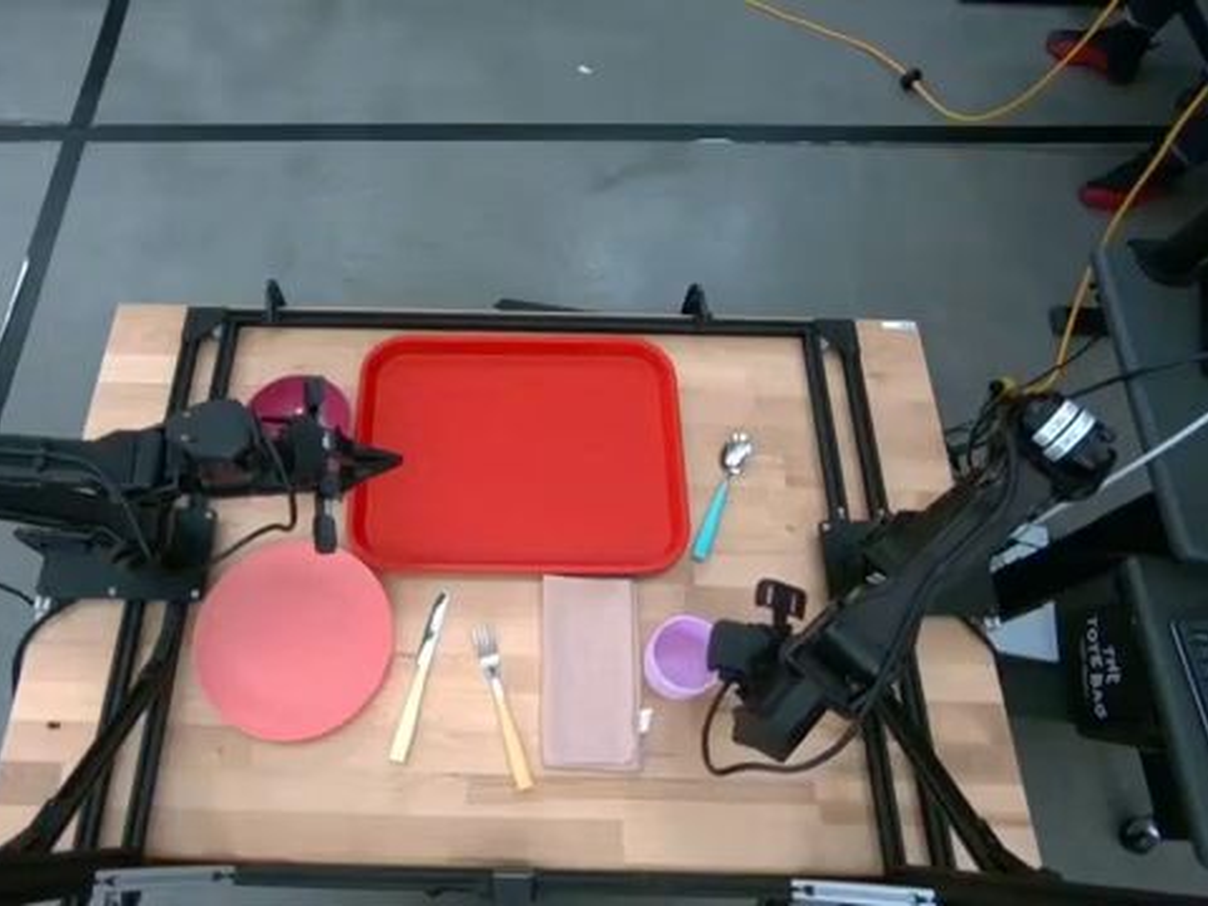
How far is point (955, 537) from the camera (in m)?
0.675
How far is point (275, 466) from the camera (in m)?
0.802
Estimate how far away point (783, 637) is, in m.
0.820
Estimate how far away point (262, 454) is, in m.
0.802
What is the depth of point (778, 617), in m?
0.883
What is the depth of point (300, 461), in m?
0.753
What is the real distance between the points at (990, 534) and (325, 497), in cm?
61.2
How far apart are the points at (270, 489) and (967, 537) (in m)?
0.642
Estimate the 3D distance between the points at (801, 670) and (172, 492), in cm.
61.4
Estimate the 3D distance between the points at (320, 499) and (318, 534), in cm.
4.4
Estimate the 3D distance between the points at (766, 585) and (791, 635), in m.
0.080
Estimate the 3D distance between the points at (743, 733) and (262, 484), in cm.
55.6
